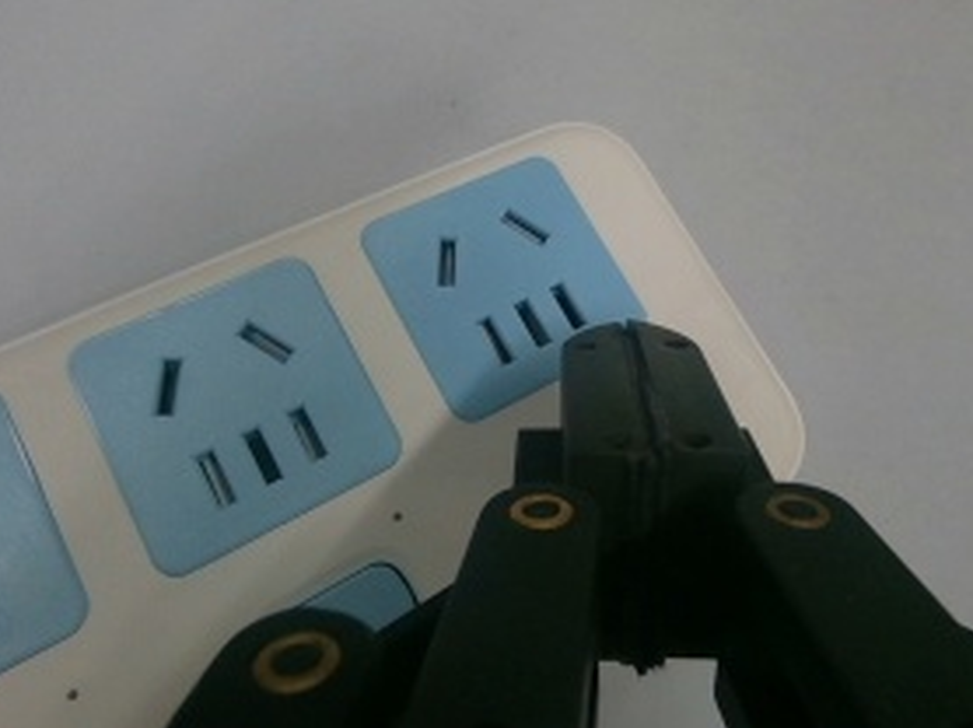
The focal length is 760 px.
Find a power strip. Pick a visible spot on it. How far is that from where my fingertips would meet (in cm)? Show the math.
Where the fingertips would meet: at (618, 390), depth ≈ 11.4 cm
Power strip: at (113, 488), depth ≈ 9.8 cm
Ahead = object depth - fingertip depth = 9.8 - 11.4 = -1.6 cm
Right of the fingertips ≈ -6.7 cm
Down from the fingertips ≈ 1.2 cm
Straight-line distance = sqrt(ahead^2 + right^2 + down^2) = sqrt((-1.6)^2 + (-6.7)^2 + 1.2^2) = 7.0 cm
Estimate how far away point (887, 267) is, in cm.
16.6
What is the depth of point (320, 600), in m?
0.099
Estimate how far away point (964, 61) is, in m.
0.190
